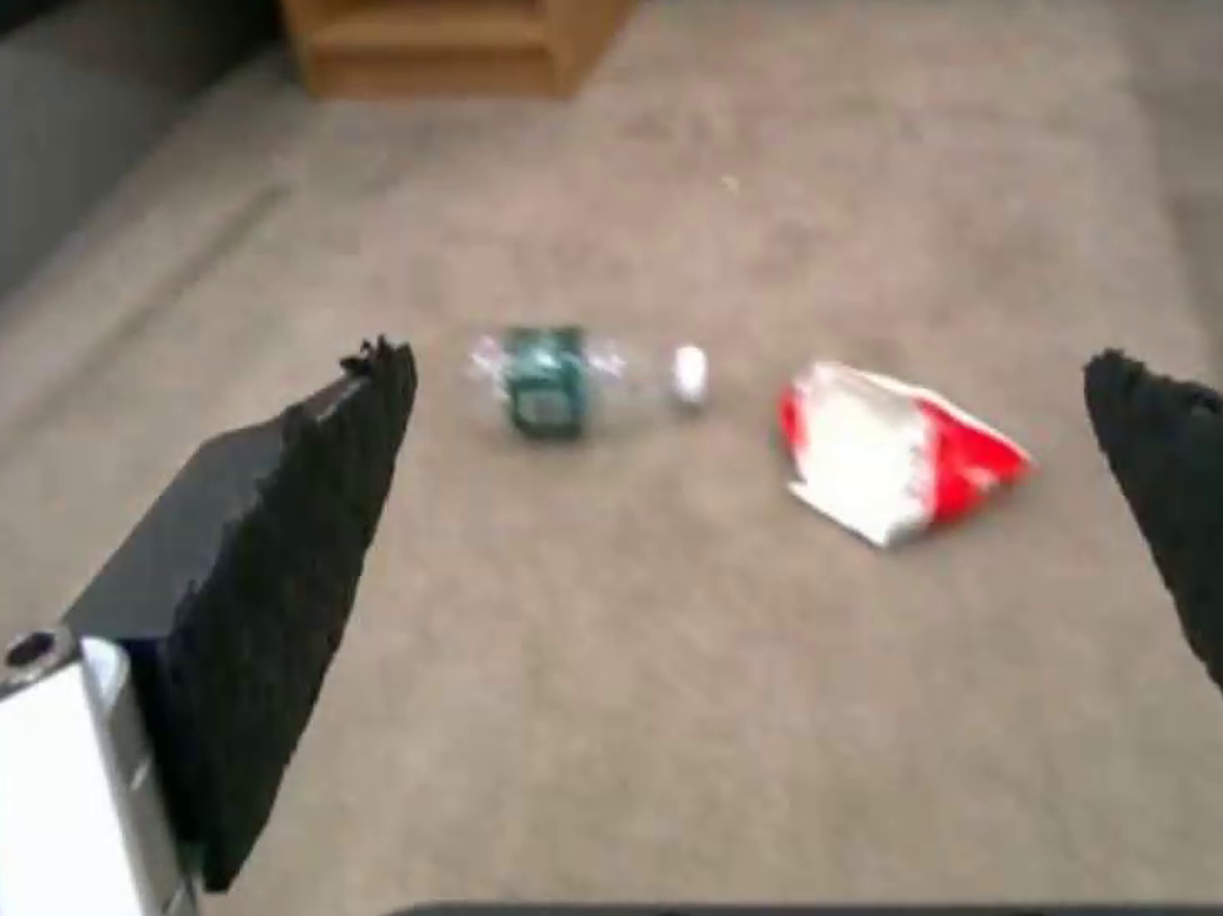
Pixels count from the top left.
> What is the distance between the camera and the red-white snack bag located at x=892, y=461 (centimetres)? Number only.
52.3
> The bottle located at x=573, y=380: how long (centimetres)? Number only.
17.6
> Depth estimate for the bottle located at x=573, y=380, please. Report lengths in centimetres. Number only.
59.7
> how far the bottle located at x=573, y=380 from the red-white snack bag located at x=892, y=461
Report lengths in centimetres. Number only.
22.9
